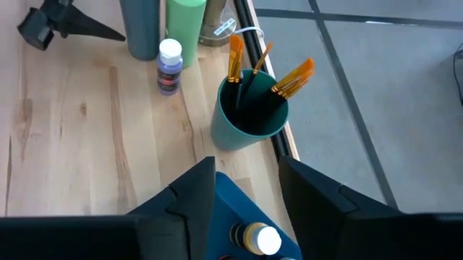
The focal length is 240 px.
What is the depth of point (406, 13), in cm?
214.8
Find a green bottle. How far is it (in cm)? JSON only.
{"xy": [185, 10], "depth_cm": 28.1}
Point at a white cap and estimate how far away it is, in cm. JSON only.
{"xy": [169, 45], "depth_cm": 29.0}
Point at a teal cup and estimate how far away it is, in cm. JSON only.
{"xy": [232, 139], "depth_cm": 29.0}
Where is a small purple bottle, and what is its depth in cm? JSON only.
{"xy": [169, 60], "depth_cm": 29.3}
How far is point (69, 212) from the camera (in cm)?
28.9
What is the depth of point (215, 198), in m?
0.339
